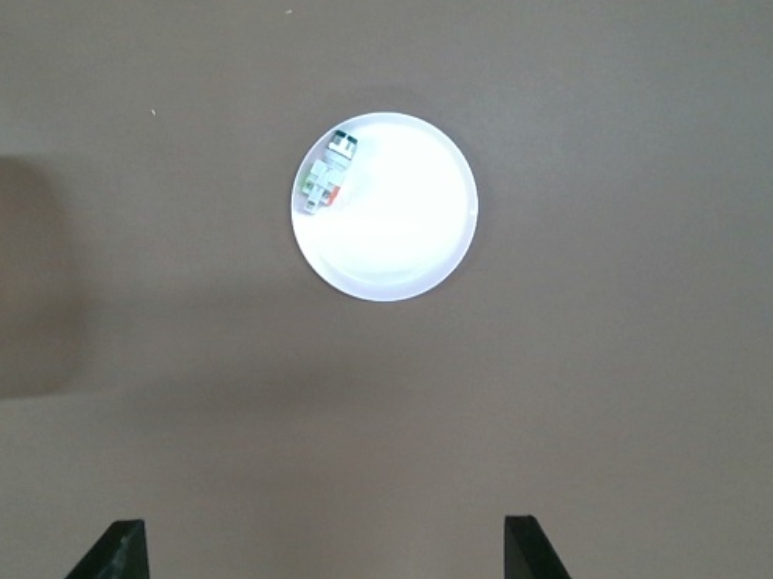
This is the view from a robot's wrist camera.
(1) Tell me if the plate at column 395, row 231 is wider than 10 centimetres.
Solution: yes
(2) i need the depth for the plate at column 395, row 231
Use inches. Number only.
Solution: 24.3
